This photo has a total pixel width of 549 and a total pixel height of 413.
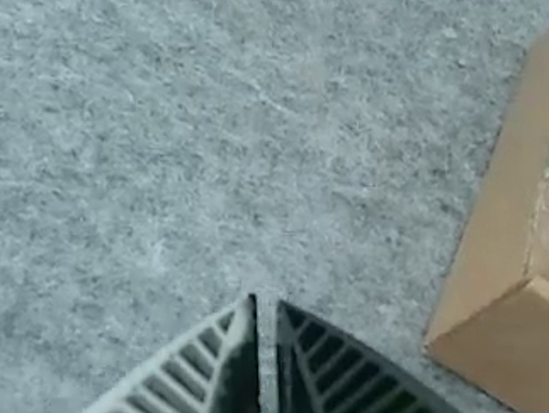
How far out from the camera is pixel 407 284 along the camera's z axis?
0.691 feet

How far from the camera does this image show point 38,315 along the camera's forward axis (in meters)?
0.178

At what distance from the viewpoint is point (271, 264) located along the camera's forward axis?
199mm

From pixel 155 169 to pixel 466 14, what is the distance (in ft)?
0.434

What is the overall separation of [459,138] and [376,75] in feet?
0.109

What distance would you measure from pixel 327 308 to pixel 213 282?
3.1cm

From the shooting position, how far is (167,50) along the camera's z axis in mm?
219

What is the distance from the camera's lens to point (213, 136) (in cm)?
21.0

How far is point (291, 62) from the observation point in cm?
23.0

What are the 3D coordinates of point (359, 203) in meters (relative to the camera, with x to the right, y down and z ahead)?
(0.024, -0.001, 0.217)

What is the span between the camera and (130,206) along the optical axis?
0.640 feet

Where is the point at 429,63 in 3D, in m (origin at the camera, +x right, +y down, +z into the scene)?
(0.051, -0.047, 0.250)

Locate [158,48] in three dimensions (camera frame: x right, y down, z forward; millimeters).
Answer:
(-32, -44, 219)

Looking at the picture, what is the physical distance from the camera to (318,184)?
8.45 inches

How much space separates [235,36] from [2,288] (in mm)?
98

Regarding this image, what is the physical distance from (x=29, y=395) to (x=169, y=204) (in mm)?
56

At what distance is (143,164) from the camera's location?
20.1 cm

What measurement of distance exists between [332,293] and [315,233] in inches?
0.68
